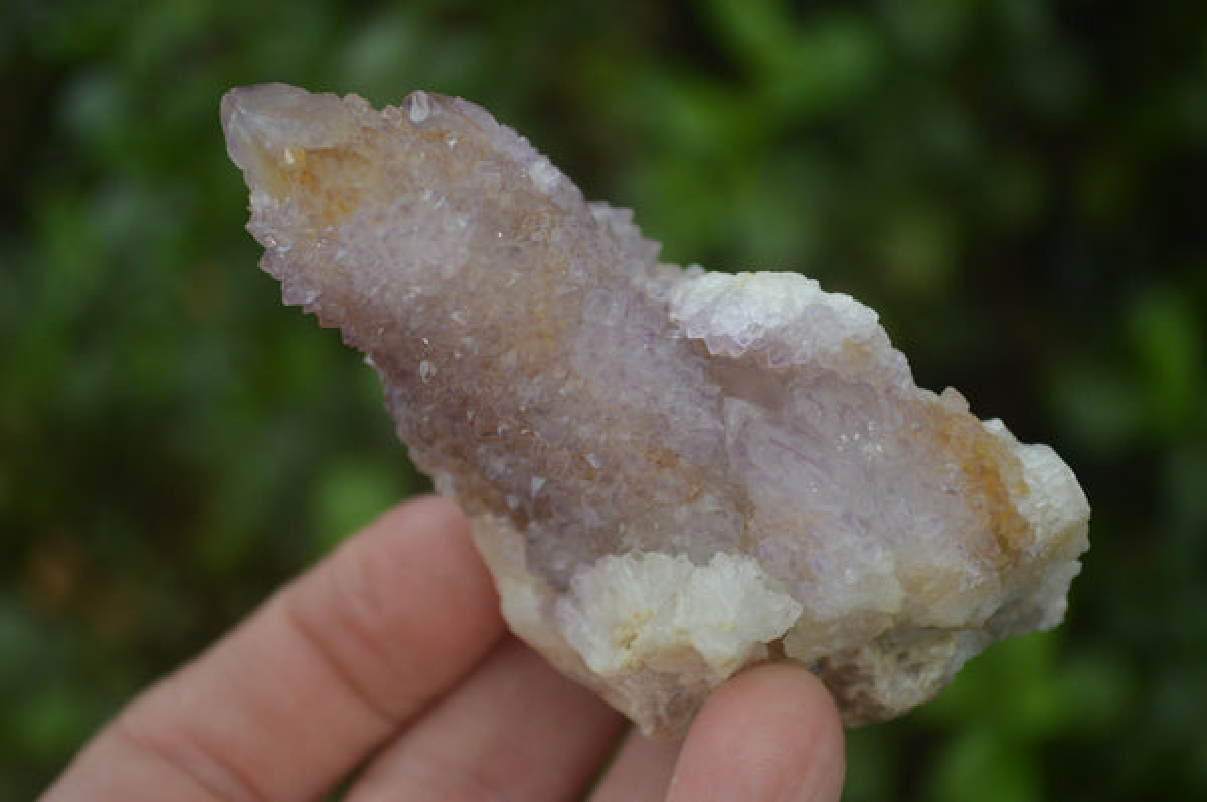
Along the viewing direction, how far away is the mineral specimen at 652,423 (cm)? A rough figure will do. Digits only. 19
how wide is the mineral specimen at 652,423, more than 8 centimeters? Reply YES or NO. NO
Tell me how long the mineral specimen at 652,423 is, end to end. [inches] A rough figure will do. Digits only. 3
